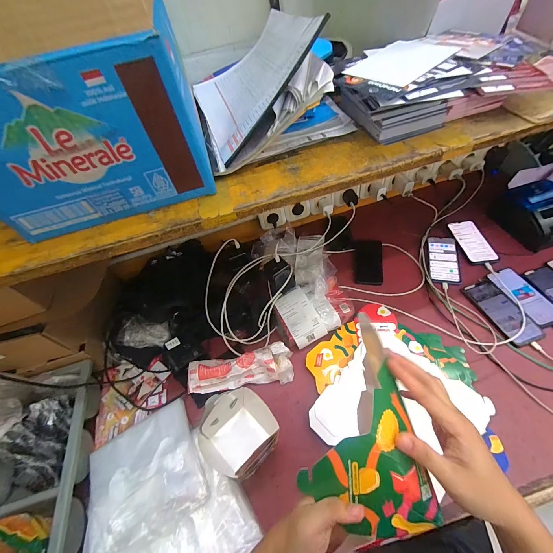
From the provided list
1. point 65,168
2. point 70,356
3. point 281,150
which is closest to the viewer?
point 65,168

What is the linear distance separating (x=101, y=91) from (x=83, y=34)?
0.134 ft

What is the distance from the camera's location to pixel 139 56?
0.250 m

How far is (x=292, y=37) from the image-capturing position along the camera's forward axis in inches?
15.46

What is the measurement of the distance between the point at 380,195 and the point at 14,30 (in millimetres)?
802

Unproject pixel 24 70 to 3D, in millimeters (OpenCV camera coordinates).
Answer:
(-224, -184, 237)

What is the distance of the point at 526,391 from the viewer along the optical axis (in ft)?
1.760

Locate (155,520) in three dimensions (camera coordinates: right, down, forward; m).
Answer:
(-0.206, 0.417, 0.454)

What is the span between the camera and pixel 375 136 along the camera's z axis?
16.31 inches

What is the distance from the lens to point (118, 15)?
23.3 centimetres

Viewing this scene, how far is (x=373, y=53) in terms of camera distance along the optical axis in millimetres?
430

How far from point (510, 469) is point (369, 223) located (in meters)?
0.625

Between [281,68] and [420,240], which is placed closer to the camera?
[281,68]

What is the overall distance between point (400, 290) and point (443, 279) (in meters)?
0.117

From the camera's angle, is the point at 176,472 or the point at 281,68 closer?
the point at 281,68

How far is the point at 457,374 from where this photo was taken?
56.7cm

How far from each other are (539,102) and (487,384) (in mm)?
517

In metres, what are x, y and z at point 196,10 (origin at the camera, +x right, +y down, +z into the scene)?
(-0.157, -0.518, 0.519)

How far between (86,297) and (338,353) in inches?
24.06

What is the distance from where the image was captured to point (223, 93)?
0.505m

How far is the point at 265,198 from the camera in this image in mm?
363

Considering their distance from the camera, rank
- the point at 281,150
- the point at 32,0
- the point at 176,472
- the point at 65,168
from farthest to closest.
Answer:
the point at 176,472
the point at 281,150
the point at 65,168
the point at 32,0

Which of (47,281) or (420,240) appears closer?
(47,281)
